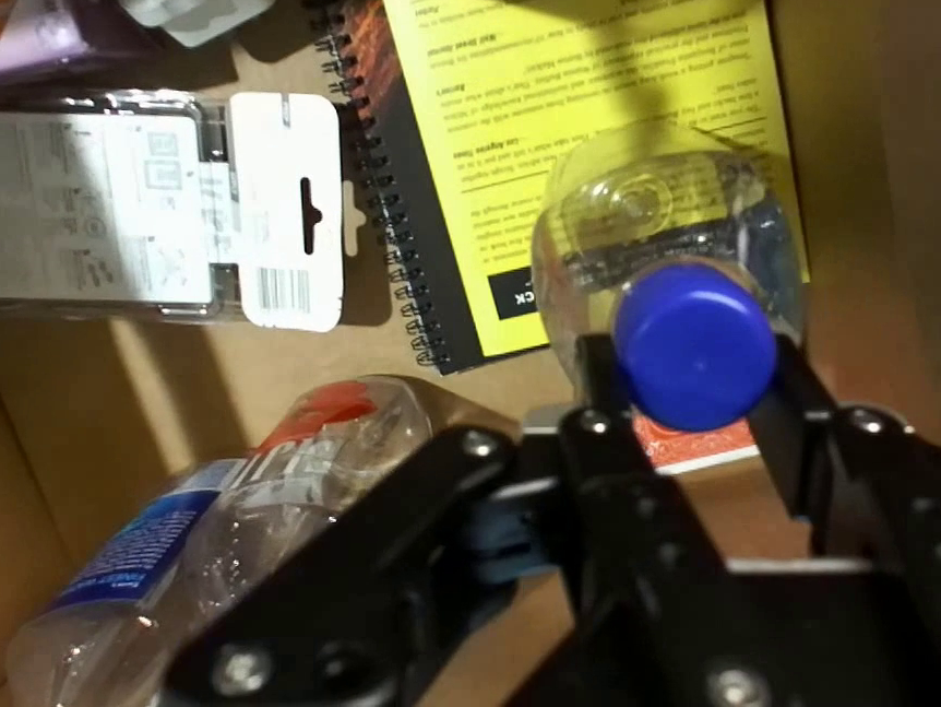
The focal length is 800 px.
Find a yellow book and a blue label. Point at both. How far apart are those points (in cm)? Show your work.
Yellow book: at (571, 42), depth ≈ 30.1 cm
Blue label: at (134, 557), depth ≈ 30.2 cm
Offset across the image ≈ 25.5 cm
Depth offset = 30.2 − 30.1 = 0.1 cm
Distance = √(offset across the image² + depth offset²) = √(25.5² + 0.1²) = 25.5 cm
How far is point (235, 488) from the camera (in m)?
0.28
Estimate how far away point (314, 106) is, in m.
0.33
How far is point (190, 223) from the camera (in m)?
0.34
